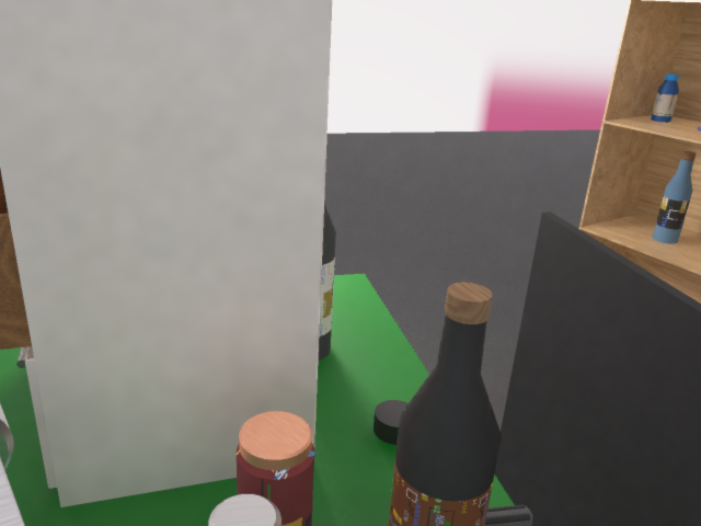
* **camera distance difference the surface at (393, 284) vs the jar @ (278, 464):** 218.0 cm
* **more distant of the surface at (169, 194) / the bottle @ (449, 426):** the surface at (169, 194)
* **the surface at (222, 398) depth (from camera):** 62.0 cm
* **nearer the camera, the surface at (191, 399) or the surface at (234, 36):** the surface at (234, 36)
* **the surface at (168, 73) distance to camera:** 48.2 cm
